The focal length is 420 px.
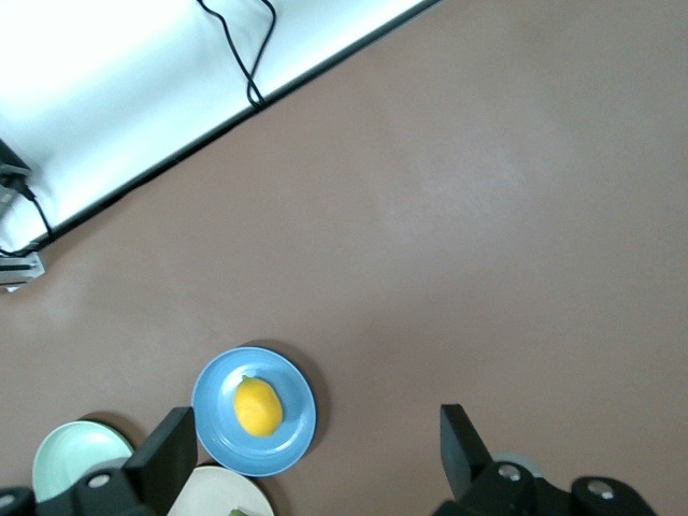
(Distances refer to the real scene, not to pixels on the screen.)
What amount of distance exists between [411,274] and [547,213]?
20.5cm

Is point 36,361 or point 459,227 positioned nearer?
point 459,227

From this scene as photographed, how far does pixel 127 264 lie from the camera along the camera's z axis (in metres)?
0.692

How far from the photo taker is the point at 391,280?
0.610 m

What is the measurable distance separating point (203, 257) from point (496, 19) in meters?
0.556

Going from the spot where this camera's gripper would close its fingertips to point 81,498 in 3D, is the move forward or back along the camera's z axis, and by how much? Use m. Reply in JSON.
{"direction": "back", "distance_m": 0.067}

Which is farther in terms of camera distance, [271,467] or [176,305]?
[176,305]

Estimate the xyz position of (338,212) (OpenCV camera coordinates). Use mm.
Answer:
(-12, -71, 623)

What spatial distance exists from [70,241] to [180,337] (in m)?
0.261

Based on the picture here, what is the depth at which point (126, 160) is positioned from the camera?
683mm

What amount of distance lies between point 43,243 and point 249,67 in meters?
0.471

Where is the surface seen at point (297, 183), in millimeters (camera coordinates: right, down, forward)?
(-75, -116, 634)

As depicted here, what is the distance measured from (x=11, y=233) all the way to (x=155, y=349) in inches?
13.10

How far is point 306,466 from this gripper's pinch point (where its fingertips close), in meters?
0.545

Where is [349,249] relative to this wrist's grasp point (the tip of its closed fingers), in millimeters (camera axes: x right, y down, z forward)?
(16, -74, 457)

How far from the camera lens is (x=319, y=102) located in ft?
2.052

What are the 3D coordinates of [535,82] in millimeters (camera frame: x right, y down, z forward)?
(261, -244, 568)

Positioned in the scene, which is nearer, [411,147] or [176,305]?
[411,147]

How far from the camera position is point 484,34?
579 millimetres

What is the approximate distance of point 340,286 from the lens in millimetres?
625

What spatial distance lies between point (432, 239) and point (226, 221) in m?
0.321

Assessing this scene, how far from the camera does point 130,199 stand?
688 millimetres

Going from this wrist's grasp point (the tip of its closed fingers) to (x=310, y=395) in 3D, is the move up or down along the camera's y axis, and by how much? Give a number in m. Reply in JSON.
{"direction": "down", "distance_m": 0.142}

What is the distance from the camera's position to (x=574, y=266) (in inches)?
22.19

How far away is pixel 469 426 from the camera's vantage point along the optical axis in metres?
0.130
